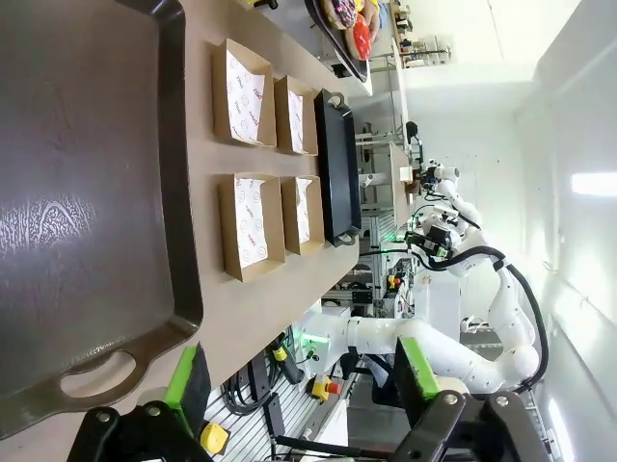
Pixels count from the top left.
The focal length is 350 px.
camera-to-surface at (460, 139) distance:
400 cm
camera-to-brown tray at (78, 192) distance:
25 cm
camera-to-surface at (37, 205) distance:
21 cm
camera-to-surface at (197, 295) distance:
37 cm
